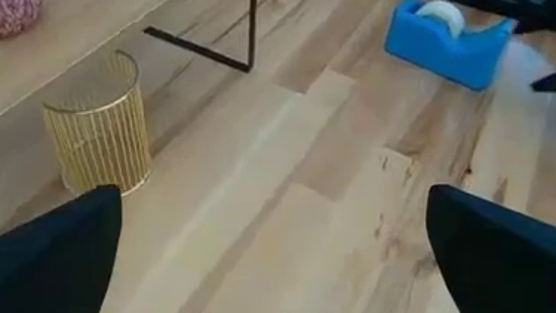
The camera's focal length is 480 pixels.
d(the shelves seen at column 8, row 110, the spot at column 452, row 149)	39.0 cm.
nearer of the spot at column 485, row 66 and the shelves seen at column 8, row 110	The shelves seen at column 8, row 110.
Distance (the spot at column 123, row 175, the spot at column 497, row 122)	37.2 cm.
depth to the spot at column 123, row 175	39.2 cm.
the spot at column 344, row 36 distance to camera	59.4 cm.
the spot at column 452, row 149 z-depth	48.0 cm.
